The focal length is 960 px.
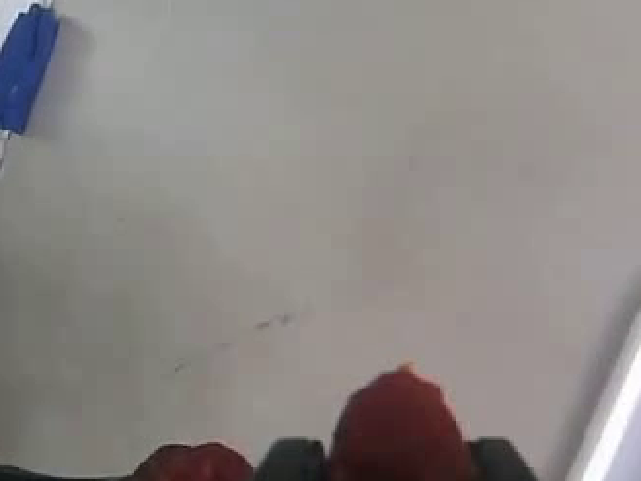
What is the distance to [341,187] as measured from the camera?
0.531m

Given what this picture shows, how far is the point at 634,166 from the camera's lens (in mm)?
355

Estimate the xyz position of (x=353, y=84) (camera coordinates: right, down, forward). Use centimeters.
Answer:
(1.9, -8.9, 54.6)

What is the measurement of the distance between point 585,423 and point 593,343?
2.9 centimetres

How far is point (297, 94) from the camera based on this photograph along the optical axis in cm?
60.3

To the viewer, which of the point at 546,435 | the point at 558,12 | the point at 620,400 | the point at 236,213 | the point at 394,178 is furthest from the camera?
the point at 236,213

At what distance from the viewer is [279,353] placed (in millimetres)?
544

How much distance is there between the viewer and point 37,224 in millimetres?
1024

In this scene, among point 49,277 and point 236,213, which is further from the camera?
point 49,277

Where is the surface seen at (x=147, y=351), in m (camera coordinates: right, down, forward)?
(-0.124, 0.080, 0.701)

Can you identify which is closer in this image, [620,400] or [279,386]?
[620,400]

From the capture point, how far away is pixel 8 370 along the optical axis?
98.0cm

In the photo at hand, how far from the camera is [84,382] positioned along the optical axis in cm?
79.2

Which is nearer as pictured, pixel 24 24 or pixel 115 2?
pixel 115 2

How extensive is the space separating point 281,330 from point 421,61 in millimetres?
171

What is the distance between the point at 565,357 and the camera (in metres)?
0.360

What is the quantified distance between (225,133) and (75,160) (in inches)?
13.40

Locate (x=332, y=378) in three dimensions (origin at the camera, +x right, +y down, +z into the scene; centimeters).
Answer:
(0.6, 7.1, 49.2)

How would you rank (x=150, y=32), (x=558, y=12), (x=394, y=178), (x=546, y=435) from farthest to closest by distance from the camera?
(x=150, y=32) → (x=394, y=178) → (x=558, y=12) → (x=546, y=435)

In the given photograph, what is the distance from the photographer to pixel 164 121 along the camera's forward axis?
0.791m

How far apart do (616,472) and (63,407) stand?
592mm

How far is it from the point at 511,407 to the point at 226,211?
1.037 feet

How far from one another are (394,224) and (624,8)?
0.511 ft
